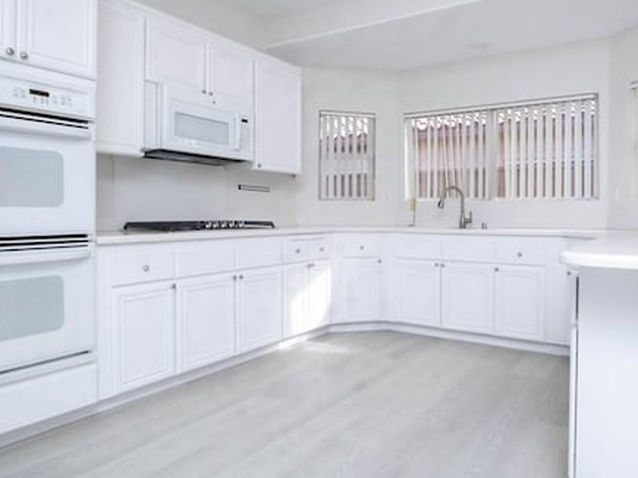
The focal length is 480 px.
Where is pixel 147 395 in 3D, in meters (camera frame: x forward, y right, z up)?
(2.72, -0.91, -0.83)

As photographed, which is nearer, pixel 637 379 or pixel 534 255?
pixel 637 379

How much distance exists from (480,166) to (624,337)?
298cm

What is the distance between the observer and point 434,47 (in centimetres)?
389

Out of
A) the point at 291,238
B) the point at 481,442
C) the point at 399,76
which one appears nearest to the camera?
the point at 481,442

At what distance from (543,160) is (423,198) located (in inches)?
45.0

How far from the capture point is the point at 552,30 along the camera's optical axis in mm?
3414

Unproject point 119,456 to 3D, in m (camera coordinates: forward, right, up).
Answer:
(2.05, -0.79, -0.87)

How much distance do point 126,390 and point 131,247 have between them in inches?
28.4

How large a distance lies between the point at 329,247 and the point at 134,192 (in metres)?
1.48

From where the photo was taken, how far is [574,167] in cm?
375

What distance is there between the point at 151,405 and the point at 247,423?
0.58 m

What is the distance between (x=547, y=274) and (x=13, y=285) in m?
3.10

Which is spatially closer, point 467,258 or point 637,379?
point 637,379

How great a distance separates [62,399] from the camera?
230 centimetres

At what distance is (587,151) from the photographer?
3.70 m

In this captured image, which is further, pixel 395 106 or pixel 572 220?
pixel 395 106

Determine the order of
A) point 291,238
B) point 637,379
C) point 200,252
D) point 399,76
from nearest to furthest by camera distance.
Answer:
point 637,379 < point 200,252 < point 291,238 < point 399,76

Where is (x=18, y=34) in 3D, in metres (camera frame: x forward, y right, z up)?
(2.08, -1.25, 0.86)

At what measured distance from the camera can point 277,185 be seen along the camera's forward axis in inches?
170

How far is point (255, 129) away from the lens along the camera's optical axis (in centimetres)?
362

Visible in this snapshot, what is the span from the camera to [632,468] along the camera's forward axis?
1.48 m

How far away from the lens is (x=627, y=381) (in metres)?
1.47
